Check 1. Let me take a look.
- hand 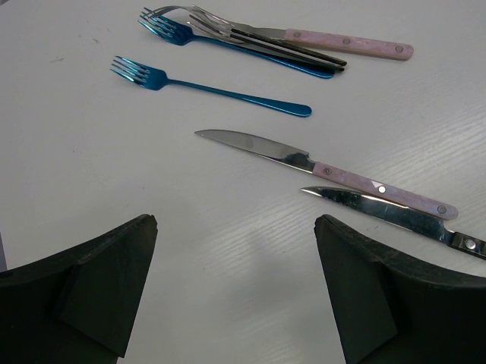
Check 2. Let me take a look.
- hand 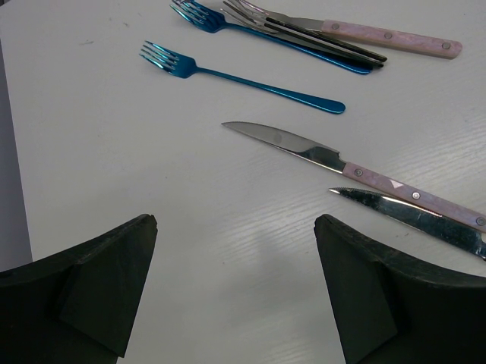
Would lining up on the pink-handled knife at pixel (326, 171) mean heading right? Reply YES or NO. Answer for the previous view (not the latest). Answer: YES.
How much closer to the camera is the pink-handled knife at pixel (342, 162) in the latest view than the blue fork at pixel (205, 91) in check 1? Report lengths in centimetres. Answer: 5.1cm.
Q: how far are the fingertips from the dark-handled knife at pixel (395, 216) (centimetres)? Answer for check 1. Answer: About 15.5cm.
